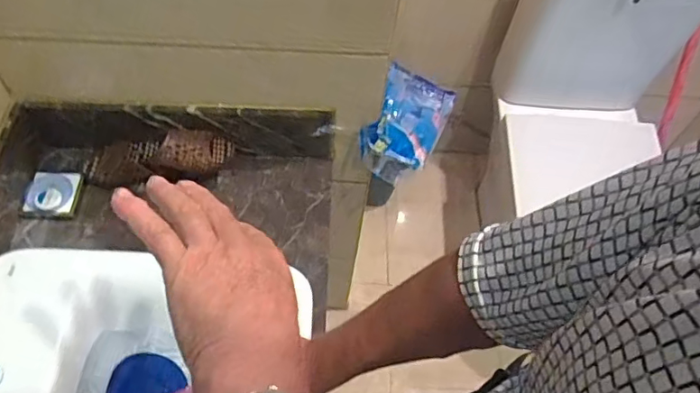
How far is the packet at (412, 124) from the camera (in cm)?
95.2
